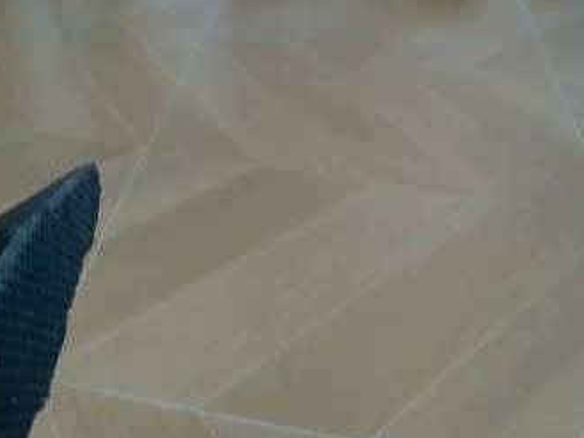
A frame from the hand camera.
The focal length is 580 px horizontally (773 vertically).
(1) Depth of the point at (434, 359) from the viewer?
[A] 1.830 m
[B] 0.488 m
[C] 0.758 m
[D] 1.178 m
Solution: [C]
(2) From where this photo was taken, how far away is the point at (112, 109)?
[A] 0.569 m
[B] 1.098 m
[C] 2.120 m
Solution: [B]
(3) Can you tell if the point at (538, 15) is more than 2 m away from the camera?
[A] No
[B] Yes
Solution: [A]
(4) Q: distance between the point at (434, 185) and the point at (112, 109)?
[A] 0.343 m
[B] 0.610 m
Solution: [B]
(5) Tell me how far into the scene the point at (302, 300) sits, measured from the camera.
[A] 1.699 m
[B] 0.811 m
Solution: [B]
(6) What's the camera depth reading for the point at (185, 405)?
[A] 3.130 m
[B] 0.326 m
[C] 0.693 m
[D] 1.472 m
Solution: [C]
